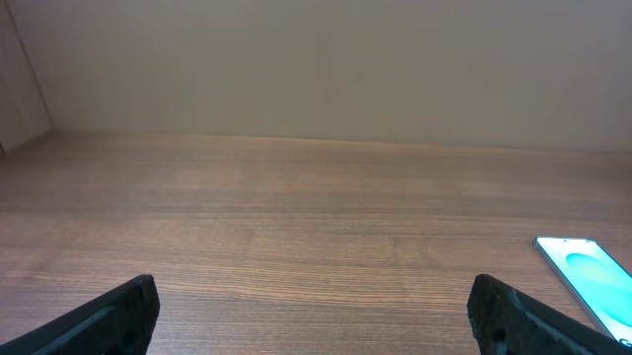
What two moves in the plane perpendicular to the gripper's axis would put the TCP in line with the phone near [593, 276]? right: 28.1 cm and down: 15.8 cm
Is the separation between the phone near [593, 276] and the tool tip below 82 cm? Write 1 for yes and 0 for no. 1
